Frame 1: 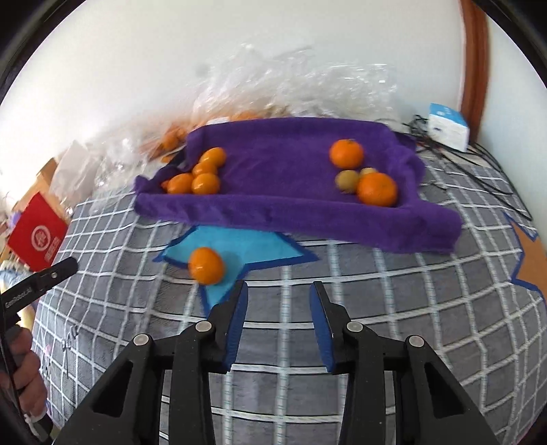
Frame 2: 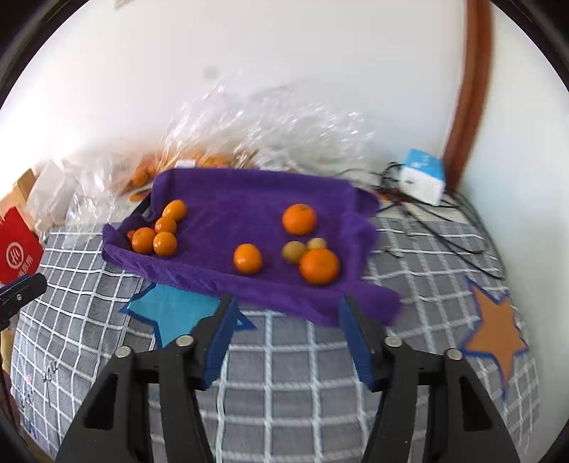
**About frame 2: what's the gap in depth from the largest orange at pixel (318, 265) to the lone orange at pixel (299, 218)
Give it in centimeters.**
4.7 centimetres

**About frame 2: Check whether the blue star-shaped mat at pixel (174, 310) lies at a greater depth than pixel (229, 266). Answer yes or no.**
No

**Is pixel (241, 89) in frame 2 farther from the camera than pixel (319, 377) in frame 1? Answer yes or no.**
Yes

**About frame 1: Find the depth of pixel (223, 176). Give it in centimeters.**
27.8 centimetres

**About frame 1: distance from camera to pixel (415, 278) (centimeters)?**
15.4 centimetres

